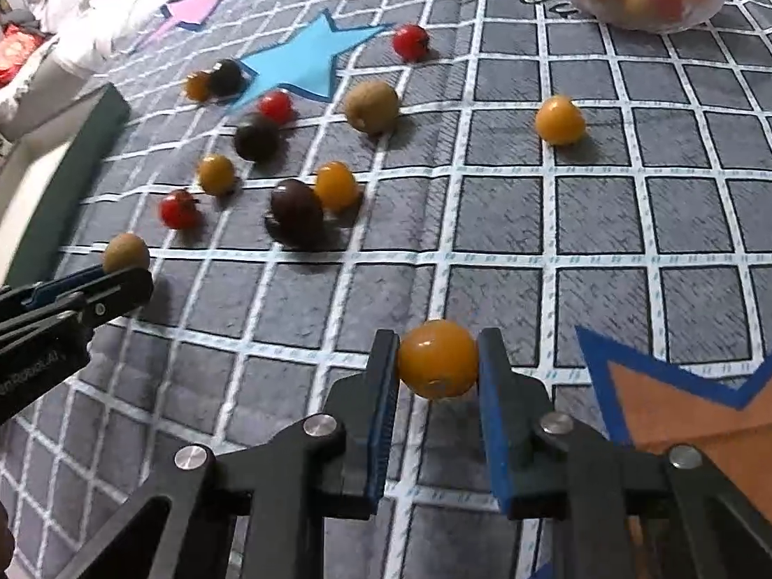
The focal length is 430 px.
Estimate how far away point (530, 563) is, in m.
0.099
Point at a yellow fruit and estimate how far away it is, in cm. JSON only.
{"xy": [438, 360], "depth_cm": 10.7}
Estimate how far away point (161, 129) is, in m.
0.272
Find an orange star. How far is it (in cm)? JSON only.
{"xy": [745, 430], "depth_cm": 10.3}
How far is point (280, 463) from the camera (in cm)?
6.4
